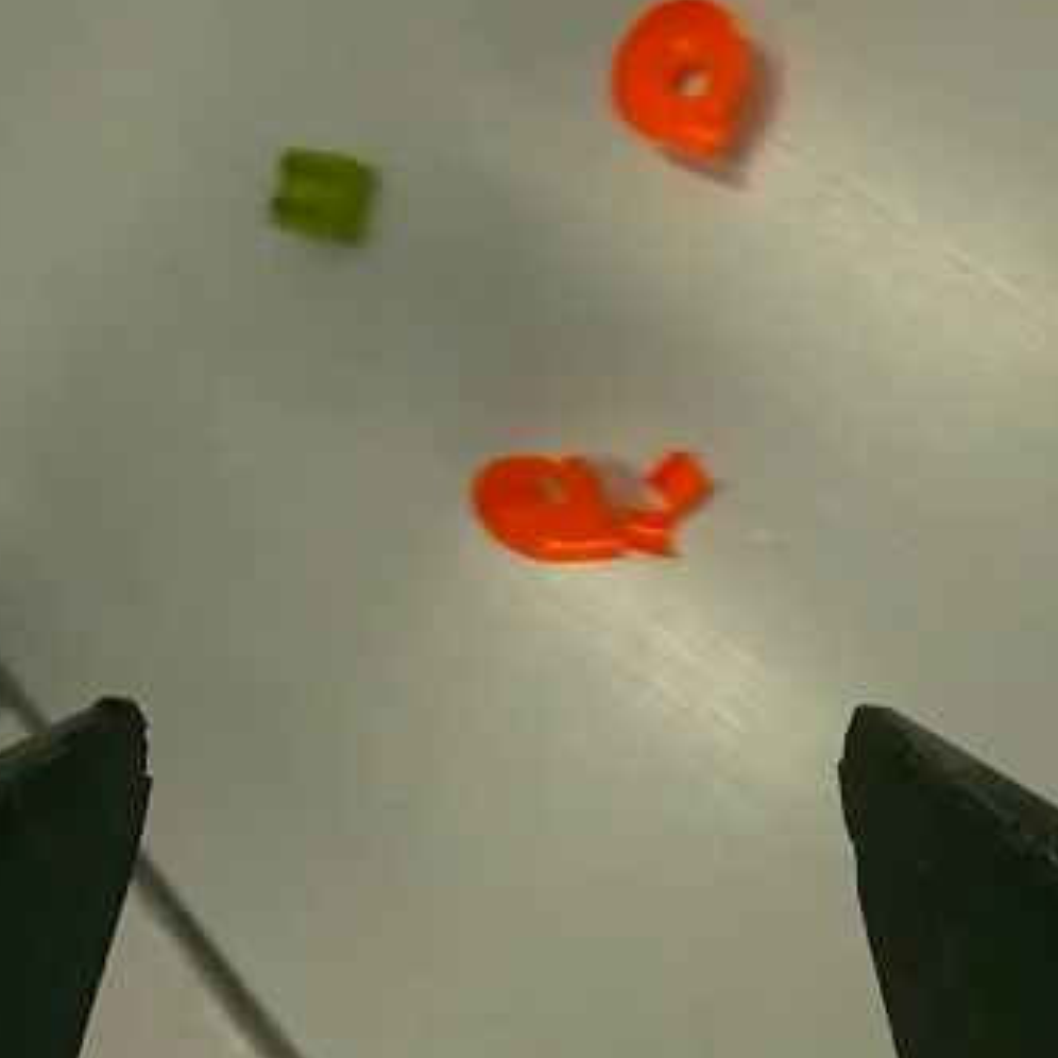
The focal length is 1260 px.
The real width of the loose green brick seen at (323, 195) is roughly four centimetres.
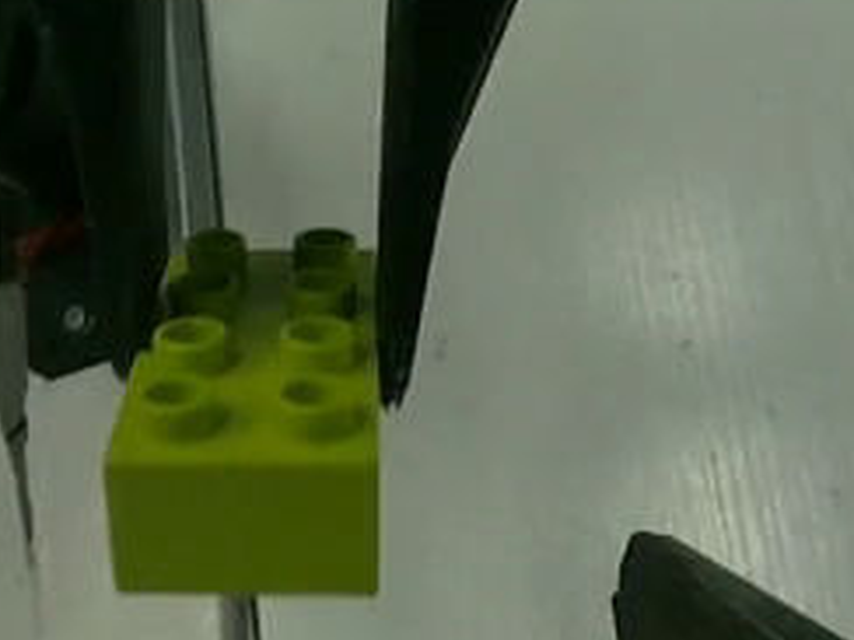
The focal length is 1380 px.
The real width of the brick seen at (253, 417) is roughly three centimetres.
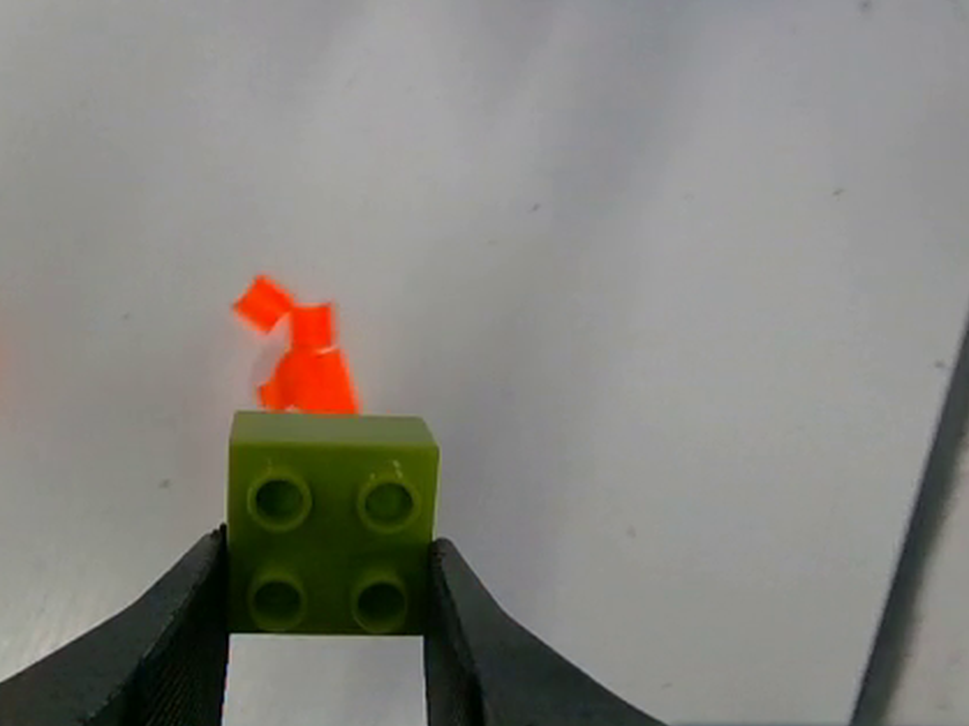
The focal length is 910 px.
The real width of the lime-green studded brick seen at (334, 519) is roughly three centimetres.
